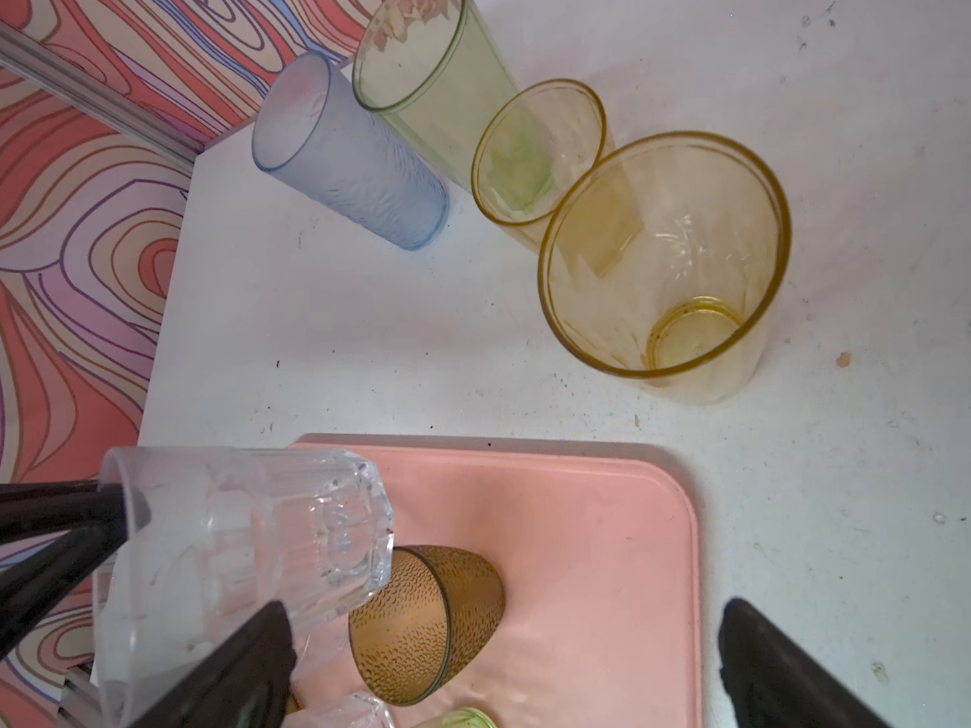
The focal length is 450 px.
Q1. how far forward must the claw go to be level with the tall pale blue rippled tumbler at [320, 143]
Tell me briefly.
A1. Approx. 26 centimetres.

Q2. up or down in the cam view to aim at the salmon-pink plastic tray at [584, 678]
Tell me briefly.
A2. In the picture, down.

Q3. how far forward along the gripper's axis is the salmon-pink plastic tray at [584, 678] relative to the finger tips
Tell me briefly.
A3. 10 centimetres or so.

Q4. What side-to-side motion aligns the claw with the tall pale blue rippled tumbler at [320, 143]? Tell me briefly.
A4. 11 centimetres left, more or less.

Q5. What side-to-side motion aligns the claw with the salmon-pink plastic tray at [584, 678]? Tell me briefly.
A5. About 5 centimetres right, I think.

